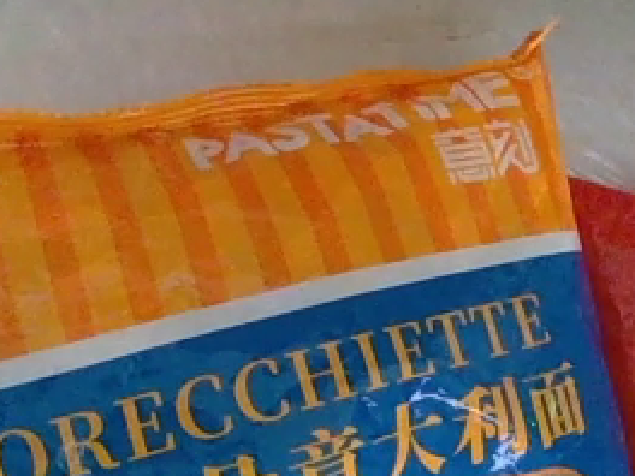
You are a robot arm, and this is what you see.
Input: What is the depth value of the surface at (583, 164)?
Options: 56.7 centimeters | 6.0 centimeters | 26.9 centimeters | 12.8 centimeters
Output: 26.9 centimeters
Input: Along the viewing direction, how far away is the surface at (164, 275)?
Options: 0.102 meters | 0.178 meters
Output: 0.178 meters
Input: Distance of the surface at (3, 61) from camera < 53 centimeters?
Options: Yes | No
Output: Yes
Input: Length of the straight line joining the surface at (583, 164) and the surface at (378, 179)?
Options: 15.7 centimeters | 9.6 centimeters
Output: 9.6 centimeters
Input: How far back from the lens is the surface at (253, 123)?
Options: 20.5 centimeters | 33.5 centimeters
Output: 20.5 centimeters
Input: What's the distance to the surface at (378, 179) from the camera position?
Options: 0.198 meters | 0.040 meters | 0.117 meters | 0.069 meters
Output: 0.198 meters
